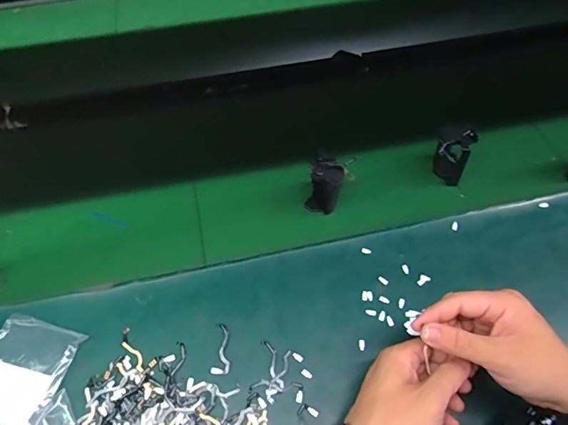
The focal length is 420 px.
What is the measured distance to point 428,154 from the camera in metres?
0.590

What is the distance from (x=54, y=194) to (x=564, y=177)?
0.786 meters

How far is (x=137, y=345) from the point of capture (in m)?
0.435

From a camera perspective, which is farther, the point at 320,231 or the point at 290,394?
the point at 320,231

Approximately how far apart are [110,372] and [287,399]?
178 millimetres

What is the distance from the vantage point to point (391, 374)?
0.346m

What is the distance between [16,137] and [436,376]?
70.4 cm

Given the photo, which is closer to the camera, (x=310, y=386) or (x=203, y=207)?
(x=310, y=386)

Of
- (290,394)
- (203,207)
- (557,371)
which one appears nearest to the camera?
(557,371)

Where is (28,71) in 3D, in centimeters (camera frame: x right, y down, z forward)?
(-49.5, -27.3, 81.1)

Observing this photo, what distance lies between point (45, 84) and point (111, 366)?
2.137 feet

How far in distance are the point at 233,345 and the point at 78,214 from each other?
26.7 cm

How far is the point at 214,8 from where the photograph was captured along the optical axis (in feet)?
2.737

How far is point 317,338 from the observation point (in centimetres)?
43.9

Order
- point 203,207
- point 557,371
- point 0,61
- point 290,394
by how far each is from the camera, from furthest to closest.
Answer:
point 0,61
point 203,207
point 290,394
point 557,371

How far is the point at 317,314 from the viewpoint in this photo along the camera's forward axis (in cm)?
45.2

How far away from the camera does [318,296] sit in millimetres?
461

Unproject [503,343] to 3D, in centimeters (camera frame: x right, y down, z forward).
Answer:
(17.7, 10.6, 33.8)

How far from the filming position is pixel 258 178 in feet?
1.874

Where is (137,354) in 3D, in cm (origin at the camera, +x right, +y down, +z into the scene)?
(-15.1, 14.6, 43.1)

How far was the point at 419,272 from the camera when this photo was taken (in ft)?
1.560

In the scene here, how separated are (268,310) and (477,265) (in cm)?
24.5

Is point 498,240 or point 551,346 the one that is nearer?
point 551,346
